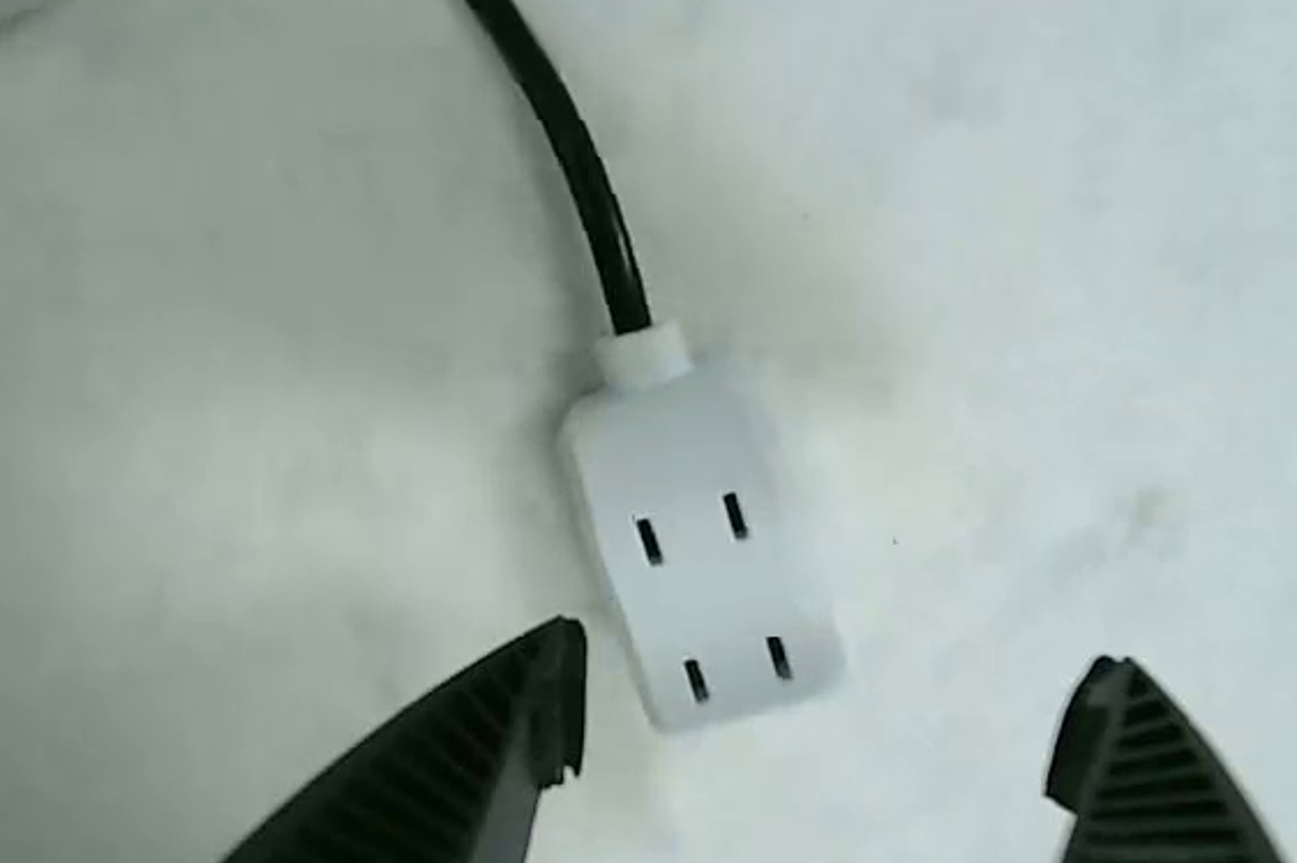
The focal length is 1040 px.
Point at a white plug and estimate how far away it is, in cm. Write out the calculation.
Position in the image: (693, 531)
Edge pixels: (626, 334), (757, 711)
Size in the image = √((757 - 626)² + (711 - 334)²) = 399 px
Actual size ≈ 6.2 cm
Depth = focal length × actual size / size in the image = 1040 × 6.2 / 399 = 16.2 cm
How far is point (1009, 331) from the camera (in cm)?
15.1
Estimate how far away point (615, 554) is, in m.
0.155
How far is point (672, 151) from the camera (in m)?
0.144
